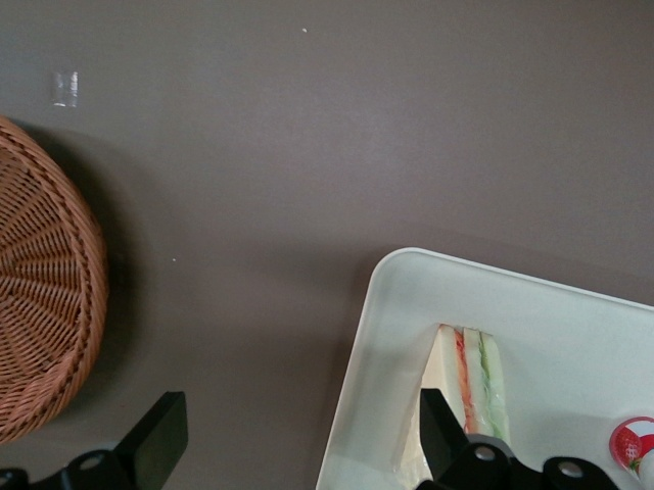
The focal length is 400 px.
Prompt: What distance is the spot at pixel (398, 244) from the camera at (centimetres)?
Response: It's about 33.1 cm away.

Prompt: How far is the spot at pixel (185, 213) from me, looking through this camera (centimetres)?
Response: I'd estimate 34.5 cm.

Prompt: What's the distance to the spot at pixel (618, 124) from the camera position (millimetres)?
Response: That's 302 mm.

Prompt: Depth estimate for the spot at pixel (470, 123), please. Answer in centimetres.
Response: 31.2 cm.

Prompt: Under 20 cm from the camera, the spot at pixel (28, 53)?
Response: No.

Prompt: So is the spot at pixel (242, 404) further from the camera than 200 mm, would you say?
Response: Yes.

